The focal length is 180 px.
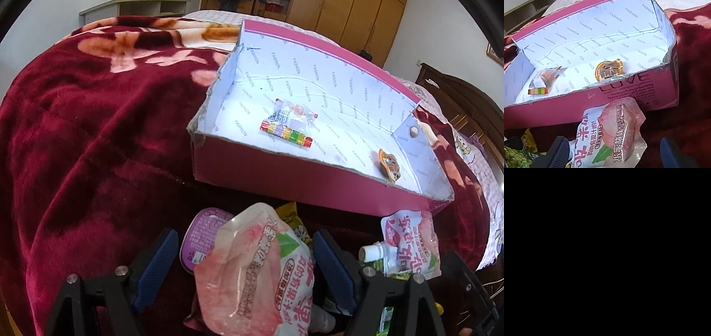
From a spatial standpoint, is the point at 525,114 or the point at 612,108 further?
the point at 525,114

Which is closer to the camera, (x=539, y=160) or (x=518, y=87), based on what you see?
(x=539, y=160)

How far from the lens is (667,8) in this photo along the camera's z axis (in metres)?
0.379

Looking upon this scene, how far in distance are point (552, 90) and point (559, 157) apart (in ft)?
0.625

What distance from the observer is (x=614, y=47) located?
29.4 centimetres

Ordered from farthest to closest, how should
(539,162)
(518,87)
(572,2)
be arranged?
(572,2)
(518,87)
(539,162)

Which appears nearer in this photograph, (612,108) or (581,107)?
(612,108)

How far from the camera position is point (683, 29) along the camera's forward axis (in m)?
0.232

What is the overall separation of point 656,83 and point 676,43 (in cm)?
4.4

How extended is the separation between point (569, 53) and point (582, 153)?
23.3cm

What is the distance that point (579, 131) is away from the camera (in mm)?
163

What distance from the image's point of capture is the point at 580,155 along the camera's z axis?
0.141 metres

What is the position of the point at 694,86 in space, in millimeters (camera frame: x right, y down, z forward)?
(90, 1, 173)

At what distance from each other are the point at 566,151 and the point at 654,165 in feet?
0.240

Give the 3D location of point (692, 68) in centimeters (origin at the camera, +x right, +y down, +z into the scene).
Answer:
(9.4, -1.7, 18.5)

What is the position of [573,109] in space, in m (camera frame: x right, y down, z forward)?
(-0.035, 0.027, 0.183)

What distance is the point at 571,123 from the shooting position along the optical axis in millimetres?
215

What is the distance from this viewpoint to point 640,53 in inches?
9.87

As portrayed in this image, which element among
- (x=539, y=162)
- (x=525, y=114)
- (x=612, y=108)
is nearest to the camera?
(x=539, y=162)

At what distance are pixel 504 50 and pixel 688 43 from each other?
563 millimetres

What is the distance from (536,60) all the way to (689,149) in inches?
13.16

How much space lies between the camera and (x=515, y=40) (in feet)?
1.065

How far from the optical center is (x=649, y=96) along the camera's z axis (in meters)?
0.157
